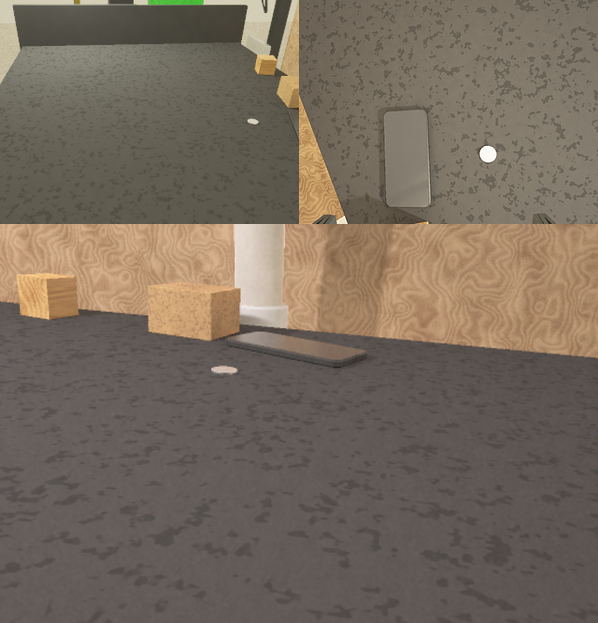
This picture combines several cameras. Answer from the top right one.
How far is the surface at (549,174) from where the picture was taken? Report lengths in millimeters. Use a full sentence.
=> From the lens, the surface at (549,174) is about 319 mm away.
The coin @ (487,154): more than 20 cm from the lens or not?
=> Yes
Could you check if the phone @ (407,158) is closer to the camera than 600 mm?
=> Yes
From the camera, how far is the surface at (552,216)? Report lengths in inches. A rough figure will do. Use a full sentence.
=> From where the picture was taken, the surface at (552,216) is about 12 in away.
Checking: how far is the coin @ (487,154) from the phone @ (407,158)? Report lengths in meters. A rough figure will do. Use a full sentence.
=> The distance from the coin @ (487,154) to the phone @ (407,158) is 0.13 m.
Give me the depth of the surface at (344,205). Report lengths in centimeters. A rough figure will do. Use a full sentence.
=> Seen from the camera, the surface at (344,205) lies at a depth of 38 cm.
